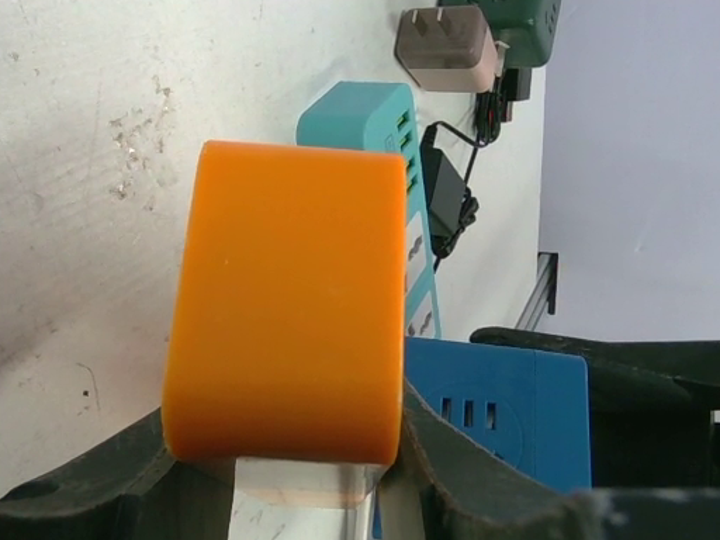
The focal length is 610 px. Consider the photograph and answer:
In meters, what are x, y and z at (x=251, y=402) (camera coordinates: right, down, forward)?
(-0.014, 0.017, 0.076)

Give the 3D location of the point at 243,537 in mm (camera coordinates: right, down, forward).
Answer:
(-50, 116, 254)

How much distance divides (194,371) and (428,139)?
28.2cm

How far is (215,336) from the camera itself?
0.078 meters

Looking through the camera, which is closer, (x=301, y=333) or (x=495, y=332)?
(x=301, y=333)

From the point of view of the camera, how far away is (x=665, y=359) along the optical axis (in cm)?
20.0

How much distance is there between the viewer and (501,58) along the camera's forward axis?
357 millimetres

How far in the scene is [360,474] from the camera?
90 millimetres

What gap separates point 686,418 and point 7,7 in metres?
0.241

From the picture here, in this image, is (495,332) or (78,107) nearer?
(78,107)

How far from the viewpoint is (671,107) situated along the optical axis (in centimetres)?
65.1

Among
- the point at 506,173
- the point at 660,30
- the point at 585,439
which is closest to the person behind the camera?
the point at 585,439

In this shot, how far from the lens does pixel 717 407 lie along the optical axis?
20.1 cm

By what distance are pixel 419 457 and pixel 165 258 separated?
0.132m

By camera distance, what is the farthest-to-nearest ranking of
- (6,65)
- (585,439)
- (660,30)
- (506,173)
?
(660,30)
(506,173)
(585,439)
(6,65)

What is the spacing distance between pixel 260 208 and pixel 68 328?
105mm

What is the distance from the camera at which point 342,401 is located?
0.077 meters

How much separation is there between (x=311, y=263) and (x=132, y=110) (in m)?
0.117

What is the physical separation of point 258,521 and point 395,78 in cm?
22.8

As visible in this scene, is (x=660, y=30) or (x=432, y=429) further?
(x=660, y=30)

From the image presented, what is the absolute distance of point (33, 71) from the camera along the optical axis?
5.72 inches

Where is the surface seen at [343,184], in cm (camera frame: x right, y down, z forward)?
(-0.2, -1.2, 8.9)

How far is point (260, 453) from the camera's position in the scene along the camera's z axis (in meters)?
0.079
